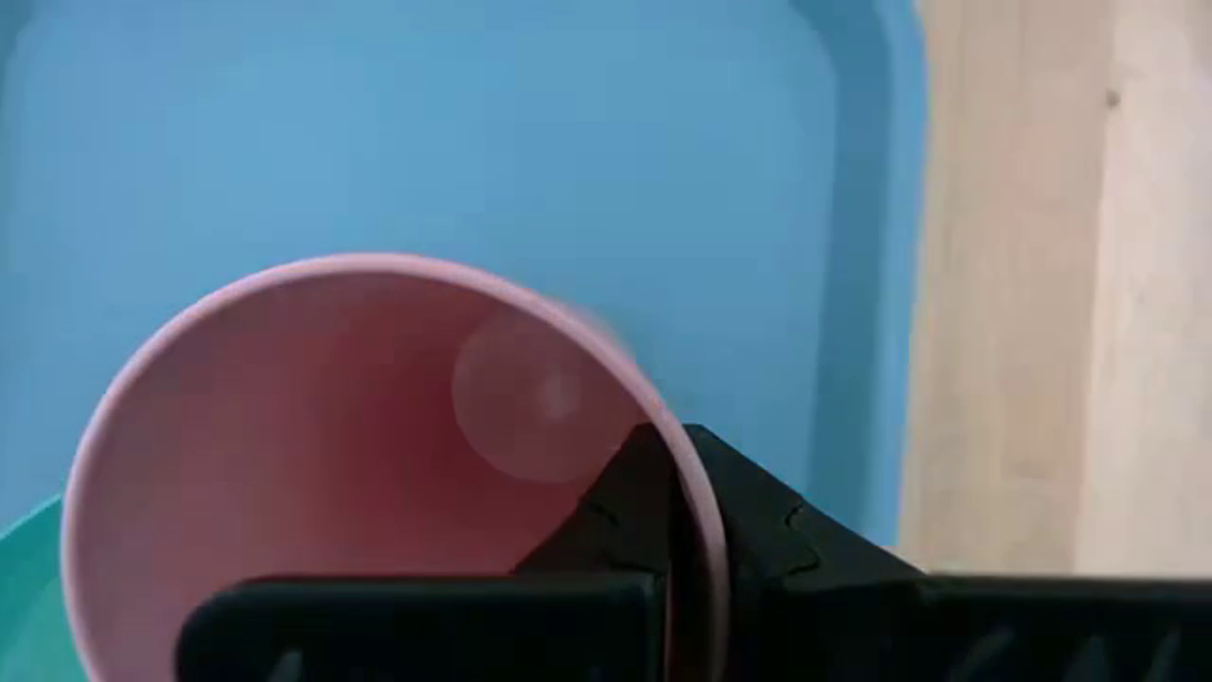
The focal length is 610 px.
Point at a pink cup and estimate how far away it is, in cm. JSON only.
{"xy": [343, 423], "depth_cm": 12.5}
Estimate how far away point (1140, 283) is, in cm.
18.6
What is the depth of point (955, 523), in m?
0.188
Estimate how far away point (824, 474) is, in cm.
19.1
